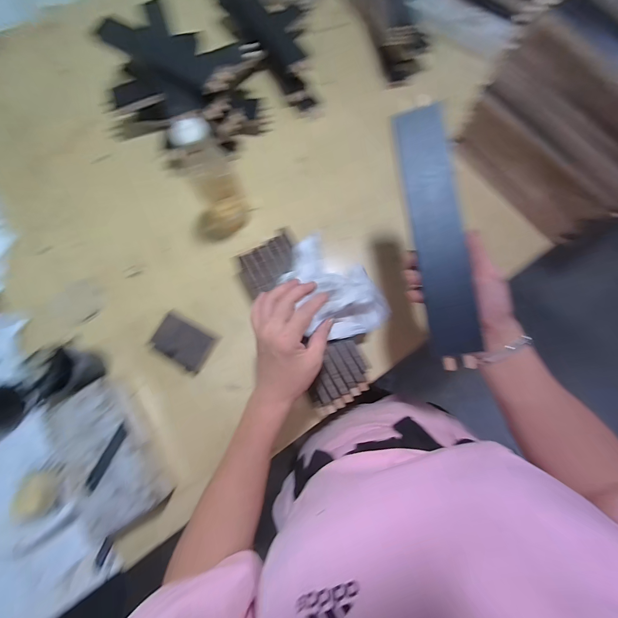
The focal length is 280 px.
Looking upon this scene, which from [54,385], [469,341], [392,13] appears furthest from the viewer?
[392,13]

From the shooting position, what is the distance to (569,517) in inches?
7.55

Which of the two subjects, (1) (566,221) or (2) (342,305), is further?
(1) (566,221)

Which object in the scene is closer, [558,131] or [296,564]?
[296,564]

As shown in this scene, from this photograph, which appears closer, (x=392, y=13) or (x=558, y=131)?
(x=558, y=131)

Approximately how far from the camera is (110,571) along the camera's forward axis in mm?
441

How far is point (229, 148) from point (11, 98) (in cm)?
48.9

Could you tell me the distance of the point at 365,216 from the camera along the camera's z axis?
524 mm

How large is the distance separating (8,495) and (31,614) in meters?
0.181

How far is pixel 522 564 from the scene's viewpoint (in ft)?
0.571

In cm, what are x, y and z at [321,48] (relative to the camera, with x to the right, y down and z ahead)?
(3.0, -66.0, 71.0)

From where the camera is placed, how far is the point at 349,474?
30.3cm

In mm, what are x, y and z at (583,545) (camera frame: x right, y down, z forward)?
(171, 147, 175)

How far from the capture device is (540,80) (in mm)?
416

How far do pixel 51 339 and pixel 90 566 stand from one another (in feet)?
1.287

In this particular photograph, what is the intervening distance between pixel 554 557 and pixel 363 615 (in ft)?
0.404

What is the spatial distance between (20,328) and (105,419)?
0.267 meters

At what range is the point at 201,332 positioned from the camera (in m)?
0.506

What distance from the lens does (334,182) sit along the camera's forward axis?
570 millimetres

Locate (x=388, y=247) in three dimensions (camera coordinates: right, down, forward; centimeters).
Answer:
(14.2, -11.1, 50.3)

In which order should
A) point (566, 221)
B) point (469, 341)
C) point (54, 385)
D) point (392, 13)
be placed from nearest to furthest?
point (469, 341) → point (54, 385) → point (566, 221) → point (392, 13)

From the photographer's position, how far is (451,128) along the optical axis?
1.860ft

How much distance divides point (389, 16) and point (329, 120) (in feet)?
0.741
